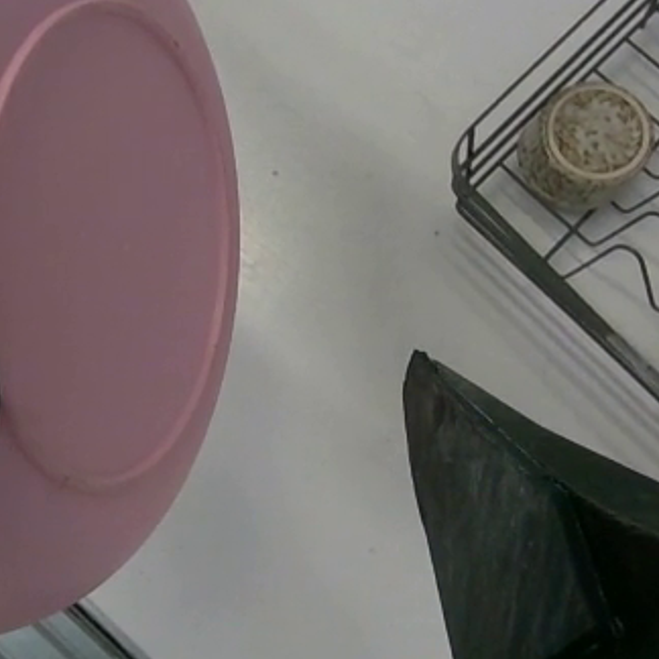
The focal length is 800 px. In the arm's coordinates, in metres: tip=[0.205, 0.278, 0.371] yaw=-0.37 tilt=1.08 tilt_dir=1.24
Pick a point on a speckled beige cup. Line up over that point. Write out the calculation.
Speckled beige cup: pixel (588, 139)
Where the gripper would land: (256, 421)
Offset right in the image ≈ 0.199 m
Offset up in the image ≈ 0.163 m
Image right, in the arm's axes = (cos(yaw), sin(yaw)) = (cos(-0.37), sin(-0.37)) = (0.932, -0.362)
Image up, in the arm's axes = (-sin(yaw), cos(yaw)) = (0.362, 0.932)
Move = offset right × image right + offset up × image up = 0.199 × (0.932, -0.362) + 0.163 × (0.362, 0.932) = (0.244, 0.080) m
Goal = tip + move = (0.205, 0.278) + (0.244, 0.080) = (0.449, 0.358) m
Length of the move = √(0.244² + 0.080²) = 0.257 m
Lined up before the move (within 0.02 m)? 0.257 ≥ 0.02, so no
